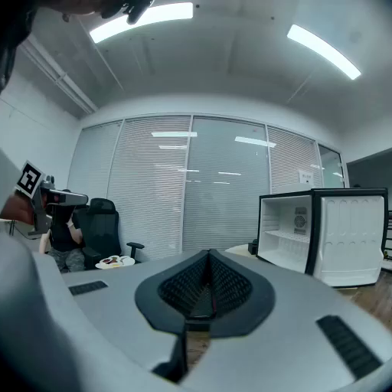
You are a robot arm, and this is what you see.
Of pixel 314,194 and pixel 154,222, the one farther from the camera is pixel 154,222.
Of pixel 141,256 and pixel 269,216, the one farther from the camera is pixel 141,256.
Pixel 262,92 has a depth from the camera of 1.43 m.
